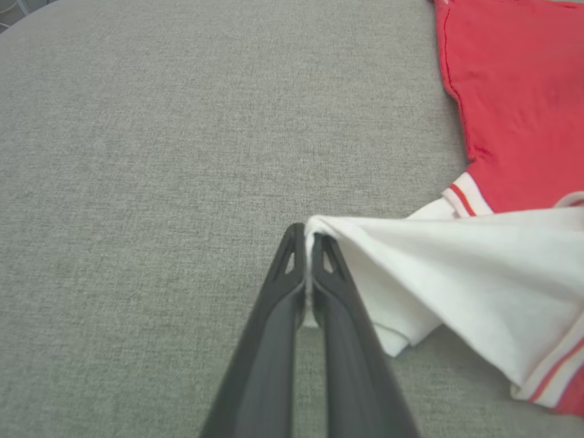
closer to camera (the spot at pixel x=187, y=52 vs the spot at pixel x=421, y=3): the spot at pixel x=187, y=52
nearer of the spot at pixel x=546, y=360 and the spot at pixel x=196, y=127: the spot at pixel x=546, y=360
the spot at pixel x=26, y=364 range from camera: 121 mm
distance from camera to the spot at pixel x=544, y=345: 106 mm
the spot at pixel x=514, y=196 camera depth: 151 mm
